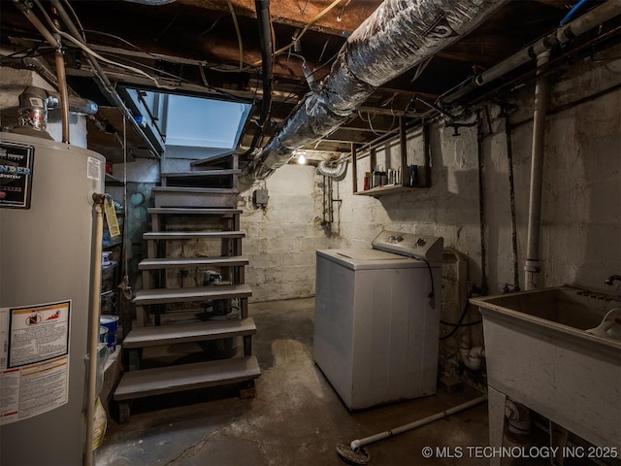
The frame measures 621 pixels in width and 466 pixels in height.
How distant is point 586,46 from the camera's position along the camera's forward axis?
4.38 ft

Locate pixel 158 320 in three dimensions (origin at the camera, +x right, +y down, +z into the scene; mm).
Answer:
(-1491, 862, 2781)

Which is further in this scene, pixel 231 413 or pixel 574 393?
pixel 231 413

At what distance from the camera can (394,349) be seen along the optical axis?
6.47 feet

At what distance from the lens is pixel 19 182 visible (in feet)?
2.77

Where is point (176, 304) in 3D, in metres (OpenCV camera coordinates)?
(-1.79, 0.95, 3.77)

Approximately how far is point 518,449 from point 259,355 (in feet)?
6.57

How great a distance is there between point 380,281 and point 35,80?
7.32 feet

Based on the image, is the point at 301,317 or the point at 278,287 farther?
the point at 278,287

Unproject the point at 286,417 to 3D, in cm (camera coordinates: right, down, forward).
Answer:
(-16, 122, 187)

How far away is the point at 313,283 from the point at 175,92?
3.45 m

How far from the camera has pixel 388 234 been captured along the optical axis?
8.59ft

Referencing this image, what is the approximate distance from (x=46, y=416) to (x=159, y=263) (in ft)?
4.93

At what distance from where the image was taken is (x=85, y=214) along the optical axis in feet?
3.26

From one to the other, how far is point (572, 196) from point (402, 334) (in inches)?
50.3

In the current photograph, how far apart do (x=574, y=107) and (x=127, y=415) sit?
3.18 metres

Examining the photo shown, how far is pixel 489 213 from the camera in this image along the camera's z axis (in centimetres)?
200

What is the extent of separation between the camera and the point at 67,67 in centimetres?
167

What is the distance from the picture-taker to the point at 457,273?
2158 mm

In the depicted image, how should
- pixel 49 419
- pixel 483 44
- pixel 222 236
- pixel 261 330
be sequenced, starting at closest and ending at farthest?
pixel 49 419 < pixel 483 44 < pixel 222 236 < pixel 261 330

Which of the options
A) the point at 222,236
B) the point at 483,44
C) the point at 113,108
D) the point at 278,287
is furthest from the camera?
the point at 278,287

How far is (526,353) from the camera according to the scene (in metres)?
1.15

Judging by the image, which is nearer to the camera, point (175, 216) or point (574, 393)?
point (574, 393)
